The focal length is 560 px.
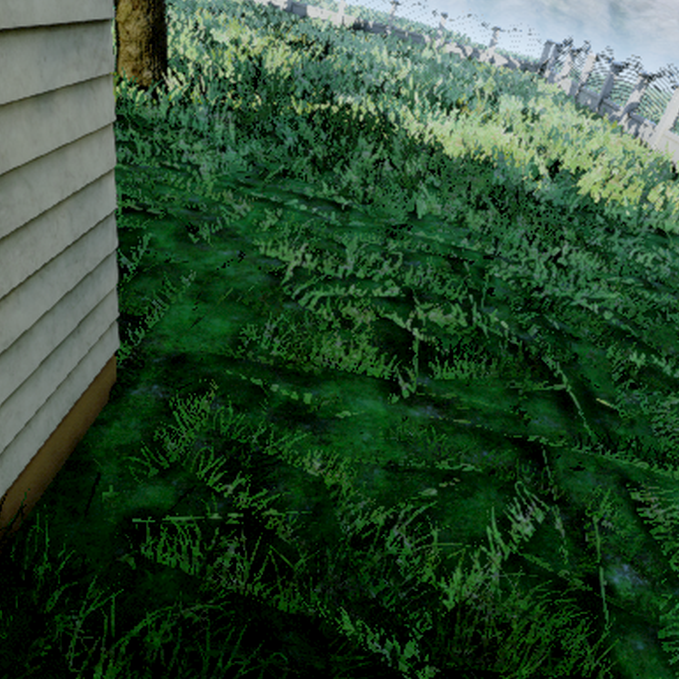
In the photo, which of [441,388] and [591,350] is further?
[591,350]

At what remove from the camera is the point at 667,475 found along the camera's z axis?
4.49m

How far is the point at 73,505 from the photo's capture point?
3.28 m

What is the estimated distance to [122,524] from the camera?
3.23 m

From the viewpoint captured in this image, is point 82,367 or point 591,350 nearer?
point 82,367

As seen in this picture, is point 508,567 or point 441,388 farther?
point 441,388

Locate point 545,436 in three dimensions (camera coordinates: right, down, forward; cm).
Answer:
(174, 81, 464)

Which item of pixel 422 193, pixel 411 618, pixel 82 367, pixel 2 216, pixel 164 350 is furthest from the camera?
pixel 422 193

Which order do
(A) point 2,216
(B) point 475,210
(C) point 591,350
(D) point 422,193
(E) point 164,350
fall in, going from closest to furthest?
(A) point 2,216 → (E) point 164,350 → (C) point 591,350 → (D) point 422,193 → (B) point 475,210

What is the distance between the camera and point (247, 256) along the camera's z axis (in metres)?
6.36

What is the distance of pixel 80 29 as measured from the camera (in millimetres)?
2625

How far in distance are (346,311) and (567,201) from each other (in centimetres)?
750

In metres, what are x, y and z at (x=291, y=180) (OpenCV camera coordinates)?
(-0.72, -2.48, 8.87)

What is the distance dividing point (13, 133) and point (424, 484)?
309 centimetres

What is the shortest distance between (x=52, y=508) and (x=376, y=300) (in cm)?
374

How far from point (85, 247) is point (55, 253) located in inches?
13.3

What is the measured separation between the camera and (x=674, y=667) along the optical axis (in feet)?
10.1

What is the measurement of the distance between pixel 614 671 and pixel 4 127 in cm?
391

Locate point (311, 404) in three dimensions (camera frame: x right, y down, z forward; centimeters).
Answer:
(-20, 49, 428)

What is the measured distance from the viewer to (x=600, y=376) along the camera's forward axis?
18.5 feet

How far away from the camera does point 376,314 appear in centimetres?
582

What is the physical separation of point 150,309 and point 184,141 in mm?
5308

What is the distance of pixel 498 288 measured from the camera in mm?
6989
